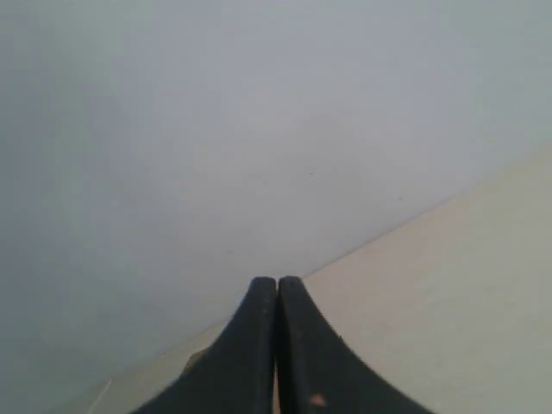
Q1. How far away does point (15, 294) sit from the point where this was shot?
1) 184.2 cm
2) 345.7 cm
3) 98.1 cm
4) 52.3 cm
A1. 3)

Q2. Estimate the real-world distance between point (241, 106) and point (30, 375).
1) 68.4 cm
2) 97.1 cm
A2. 2)

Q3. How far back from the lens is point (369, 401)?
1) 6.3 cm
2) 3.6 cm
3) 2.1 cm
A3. 1)

